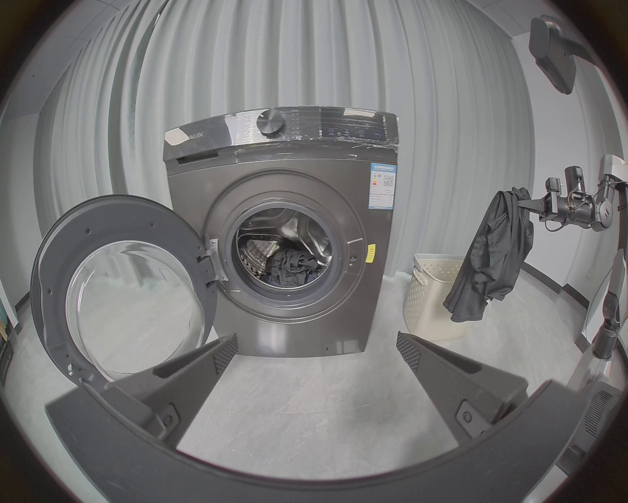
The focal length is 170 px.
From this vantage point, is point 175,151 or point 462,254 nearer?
point 175,151

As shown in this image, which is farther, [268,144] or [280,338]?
[280,338]

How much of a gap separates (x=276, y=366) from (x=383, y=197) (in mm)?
722

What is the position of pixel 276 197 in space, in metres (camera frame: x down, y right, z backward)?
(-0.128, -0.090, -0.394)

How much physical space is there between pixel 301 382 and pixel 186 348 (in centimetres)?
43.6

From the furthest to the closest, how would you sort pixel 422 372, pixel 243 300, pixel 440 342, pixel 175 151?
pixel 440 342, pixel 243 300, pixel 175 151, pixel 422 372

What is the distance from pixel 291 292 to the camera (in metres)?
0.573

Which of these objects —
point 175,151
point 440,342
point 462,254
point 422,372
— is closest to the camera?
point 422,372

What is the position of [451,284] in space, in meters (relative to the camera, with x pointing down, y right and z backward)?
(0.129, 0.520, -0.528)

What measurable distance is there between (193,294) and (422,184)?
4.160 feet

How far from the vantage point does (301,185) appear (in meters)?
0.385

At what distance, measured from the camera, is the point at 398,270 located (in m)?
1.241

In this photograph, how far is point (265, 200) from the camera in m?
0.392

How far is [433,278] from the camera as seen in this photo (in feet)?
1.839

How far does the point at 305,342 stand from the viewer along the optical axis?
589 mm

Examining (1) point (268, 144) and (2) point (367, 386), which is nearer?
(1) point (268, 144)

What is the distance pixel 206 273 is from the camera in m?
0.402

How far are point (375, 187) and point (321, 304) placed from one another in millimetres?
373

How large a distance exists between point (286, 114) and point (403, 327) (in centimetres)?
98.7

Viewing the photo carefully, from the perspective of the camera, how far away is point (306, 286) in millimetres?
575

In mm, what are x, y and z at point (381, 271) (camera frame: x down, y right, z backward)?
(63, 200, -480)

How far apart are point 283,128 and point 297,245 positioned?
49.0 centimetres

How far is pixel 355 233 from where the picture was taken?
0.437m
